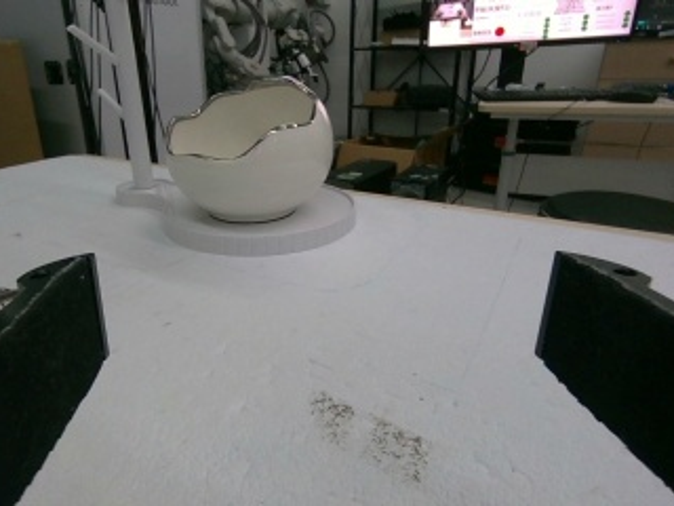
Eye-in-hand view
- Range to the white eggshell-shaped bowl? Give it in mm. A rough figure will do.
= 316
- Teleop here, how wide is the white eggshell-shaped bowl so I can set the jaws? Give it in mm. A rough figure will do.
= 121
